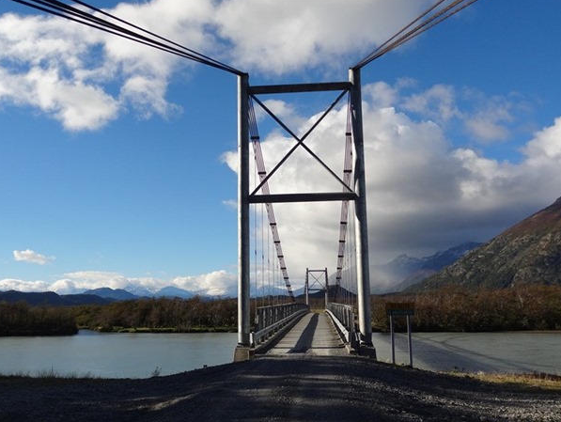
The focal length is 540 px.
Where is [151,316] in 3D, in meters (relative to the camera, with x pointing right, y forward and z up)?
(-13.76, 57.40, -11.25)

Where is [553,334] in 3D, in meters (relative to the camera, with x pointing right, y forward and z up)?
(24.33, 47.53, -10.94)

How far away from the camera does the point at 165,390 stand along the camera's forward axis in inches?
389

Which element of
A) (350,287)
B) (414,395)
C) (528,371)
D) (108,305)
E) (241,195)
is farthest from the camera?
(108,305)

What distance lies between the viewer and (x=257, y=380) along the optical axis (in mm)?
8994

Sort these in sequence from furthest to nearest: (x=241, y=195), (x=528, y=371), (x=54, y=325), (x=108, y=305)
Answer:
(x=108, y=305) > (x=54, y=325) > (x=528, y=371) > (x=241, y=195)

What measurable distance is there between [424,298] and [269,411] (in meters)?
55.0

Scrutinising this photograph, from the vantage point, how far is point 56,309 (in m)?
54.4

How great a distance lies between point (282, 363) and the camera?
11182 mm

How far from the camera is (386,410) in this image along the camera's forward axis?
6.76m

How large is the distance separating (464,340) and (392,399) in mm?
37004

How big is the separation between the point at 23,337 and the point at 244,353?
130 feet

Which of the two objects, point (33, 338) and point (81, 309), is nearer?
point (33, 338)

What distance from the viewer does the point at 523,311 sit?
5580 cm

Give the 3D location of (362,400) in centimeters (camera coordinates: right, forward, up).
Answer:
(109, 712, -252)

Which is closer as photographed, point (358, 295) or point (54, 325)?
point (358, 295)

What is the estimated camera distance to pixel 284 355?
43.2ft

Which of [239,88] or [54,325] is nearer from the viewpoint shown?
[239,88]

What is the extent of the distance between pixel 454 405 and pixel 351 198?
23.6 ft

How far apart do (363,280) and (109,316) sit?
166ft

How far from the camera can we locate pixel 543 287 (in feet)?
205

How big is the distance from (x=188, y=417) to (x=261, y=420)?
104 centimetres

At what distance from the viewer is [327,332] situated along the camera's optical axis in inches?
917
